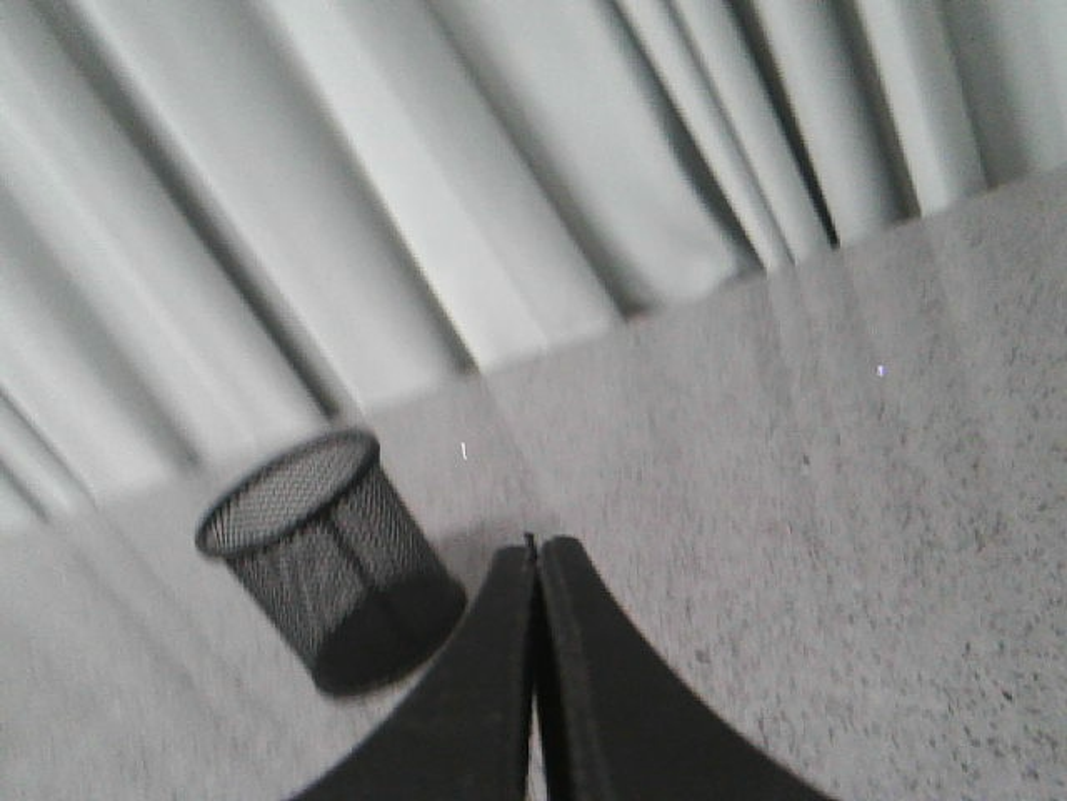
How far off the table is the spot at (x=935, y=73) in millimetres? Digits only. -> 80
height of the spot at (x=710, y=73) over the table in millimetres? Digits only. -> 140
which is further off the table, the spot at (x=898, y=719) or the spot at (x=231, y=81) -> spot at (x=231, y=81)
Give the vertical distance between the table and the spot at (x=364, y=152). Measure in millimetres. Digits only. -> 191
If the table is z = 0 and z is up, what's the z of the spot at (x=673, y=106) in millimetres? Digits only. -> 127
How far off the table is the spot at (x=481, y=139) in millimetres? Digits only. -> 164
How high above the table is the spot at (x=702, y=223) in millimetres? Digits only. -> 36
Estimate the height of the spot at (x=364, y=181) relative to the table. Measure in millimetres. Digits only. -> 170
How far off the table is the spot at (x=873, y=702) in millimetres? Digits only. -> 0
